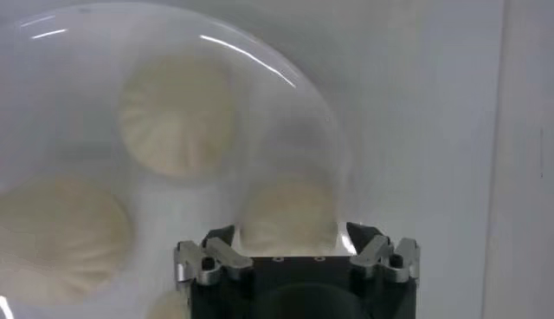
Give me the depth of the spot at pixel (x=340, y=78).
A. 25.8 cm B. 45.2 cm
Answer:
A. 25.8 cm
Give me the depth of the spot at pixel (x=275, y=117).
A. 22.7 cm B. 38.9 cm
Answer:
A. 22.7 cm
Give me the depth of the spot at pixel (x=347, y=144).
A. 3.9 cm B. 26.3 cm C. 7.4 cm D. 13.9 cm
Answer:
B. 26.3 cm
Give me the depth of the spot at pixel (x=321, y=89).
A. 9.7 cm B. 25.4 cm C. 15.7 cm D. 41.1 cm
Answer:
B. 25.4 cm
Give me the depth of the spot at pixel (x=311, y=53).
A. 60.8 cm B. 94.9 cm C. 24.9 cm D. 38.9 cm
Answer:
C. 24.9 cm
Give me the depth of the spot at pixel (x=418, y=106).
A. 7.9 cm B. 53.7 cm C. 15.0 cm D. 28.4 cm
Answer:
D. 28.4 cm
